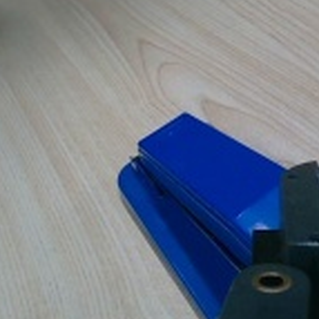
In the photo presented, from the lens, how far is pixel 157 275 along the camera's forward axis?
0.614 ft

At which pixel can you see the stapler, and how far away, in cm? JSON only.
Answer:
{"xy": [197, 181], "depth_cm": 16.9}

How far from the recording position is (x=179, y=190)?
178 millimetres

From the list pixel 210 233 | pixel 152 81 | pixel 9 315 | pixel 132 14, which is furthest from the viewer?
pixel 132 14

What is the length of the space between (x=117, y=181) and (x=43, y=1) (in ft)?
0.617

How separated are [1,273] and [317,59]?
17.4cm

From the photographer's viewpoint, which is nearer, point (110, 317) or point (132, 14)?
point (110, 317)

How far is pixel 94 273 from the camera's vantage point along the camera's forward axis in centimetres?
19.7

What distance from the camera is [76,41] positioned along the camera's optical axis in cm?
31.4

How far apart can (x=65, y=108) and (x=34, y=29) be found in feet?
0.294

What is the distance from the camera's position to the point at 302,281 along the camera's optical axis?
0.067 m

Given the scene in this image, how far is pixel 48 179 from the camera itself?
241 mm

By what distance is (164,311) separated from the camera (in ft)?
0.578

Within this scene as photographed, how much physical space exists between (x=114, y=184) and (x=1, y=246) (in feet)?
0.171

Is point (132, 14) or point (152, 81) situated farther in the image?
point (132, 14)

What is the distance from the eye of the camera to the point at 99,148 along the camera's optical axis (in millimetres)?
244

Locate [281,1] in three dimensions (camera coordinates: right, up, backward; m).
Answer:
(0.072, 0.094, -0.282)

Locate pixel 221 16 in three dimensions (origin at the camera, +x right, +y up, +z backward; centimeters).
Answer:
(3.7, 8.5, -28.9)
